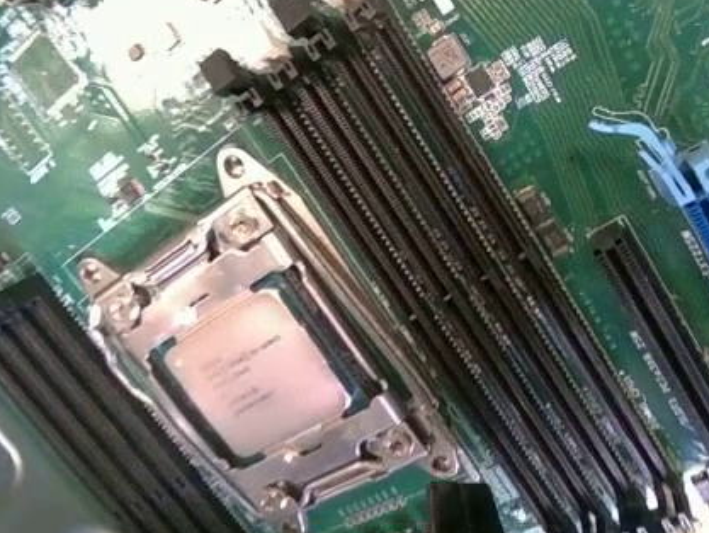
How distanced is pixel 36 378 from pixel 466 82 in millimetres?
152

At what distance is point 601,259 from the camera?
5.46 inches

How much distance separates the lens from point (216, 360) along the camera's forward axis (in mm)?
178

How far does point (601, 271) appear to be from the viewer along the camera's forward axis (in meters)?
0.149

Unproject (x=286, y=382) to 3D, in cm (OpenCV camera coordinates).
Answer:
(-1.8, 3.0, 17.4)

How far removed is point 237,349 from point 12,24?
0.316 feet

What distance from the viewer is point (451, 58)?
14.2 cm

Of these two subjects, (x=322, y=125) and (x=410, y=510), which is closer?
(x=322, y=125)

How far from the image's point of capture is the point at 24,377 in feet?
0.673

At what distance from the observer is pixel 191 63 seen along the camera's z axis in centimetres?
16.2

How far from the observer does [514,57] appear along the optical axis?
0.461 feet

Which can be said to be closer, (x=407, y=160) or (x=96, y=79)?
(x=407, y=160)

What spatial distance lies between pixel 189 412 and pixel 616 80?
0.140 m

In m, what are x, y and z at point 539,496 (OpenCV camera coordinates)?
(0.048, 0.060, 0.168)

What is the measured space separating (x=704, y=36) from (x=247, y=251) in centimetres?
10.9

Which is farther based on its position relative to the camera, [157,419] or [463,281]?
[157,419]

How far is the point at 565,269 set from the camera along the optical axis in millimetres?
151
